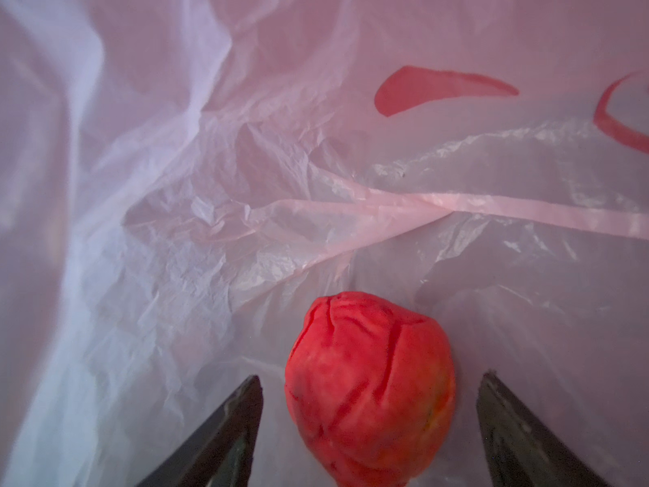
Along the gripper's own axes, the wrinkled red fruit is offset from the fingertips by 0.3cm right, 0.5cm up and 0.2cm back.
